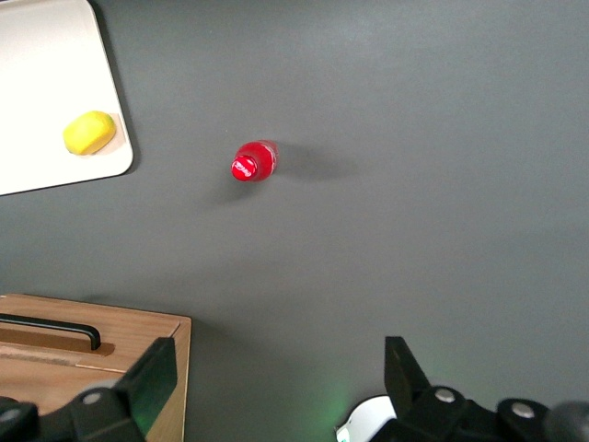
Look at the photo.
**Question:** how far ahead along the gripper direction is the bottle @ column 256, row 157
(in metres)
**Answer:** 0.283

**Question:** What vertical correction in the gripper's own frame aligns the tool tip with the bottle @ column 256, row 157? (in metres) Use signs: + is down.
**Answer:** -0.095

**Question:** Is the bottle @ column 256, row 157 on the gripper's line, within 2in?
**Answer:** Nope.

